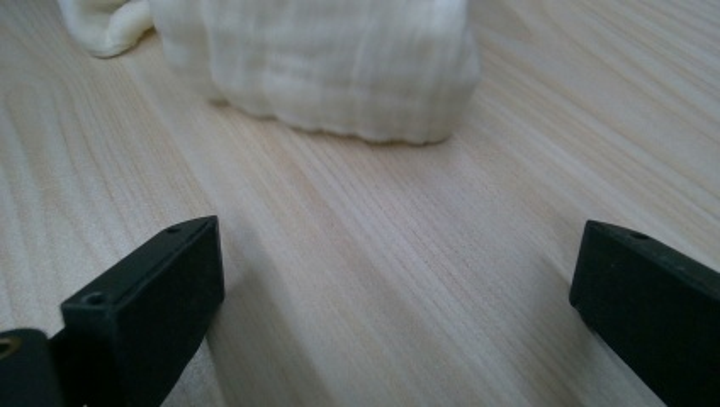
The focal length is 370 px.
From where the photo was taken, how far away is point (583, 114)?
0.125 m

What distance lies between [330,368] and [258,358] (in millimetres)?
18

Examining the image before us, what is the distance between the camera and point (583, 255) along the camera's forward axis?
8.1 centimetres

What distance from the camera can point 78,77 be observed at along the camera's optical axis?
0.446ft

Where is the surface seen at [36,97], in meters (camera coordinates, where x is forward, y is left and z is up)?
(0.131, 0.116, 0.038)

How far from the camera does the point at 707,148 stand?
0.118m

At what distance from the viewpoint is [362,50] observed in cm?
9.7

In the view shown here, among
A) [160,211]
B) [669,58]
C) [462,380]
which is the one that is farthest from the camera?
[669,58]

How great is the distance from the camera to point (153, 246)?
0.216ft

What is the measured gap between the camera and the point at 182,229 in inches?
2.85

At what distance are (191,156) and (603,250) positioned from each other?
115 mm

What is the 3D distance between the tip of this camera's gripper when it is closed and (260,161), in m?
0.045

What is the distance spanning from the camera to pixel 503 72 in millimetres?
134

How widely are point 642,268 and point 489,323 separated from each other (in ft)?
0.125

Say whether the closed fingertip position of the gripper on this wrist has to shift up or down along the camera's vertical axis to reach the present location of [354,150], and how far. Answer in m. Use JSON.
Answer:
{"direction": "up", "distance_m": 0.024}

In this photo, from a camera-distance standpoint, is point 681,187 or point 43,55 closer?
point 681,187

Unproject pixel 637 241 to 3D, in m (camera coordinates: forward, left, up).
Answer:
(0.069, -0.052, -0.007)

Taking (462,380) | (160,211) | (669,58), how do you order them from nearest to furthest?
1. (462,380)
2. (160,211)
3. (669,58)

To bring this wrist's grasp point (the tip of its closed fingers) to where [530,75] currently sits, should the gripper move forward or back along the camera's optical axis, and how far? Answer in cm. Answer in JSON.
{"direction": "forward", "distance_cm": 2.1}

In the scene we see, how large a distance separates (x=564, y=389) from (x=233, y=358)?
0.261 feet

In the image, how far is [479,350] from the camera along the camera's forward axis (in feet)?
0.297

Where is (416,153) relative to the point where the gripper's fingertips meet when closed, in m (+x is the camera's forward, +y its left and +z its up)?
(0.006, -0.009, 0.022)

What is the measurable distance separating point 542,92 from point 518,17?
0.133 feet

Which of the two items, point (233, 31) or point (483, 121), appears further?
point (483, 121)

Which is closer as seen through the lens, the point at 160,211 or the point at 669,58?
the point at 160,211

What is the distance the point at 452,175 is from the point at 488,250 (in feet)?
0.084

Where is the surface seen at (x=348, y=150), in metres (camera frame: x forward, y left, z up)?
(0.119, 0.003, 0.017)
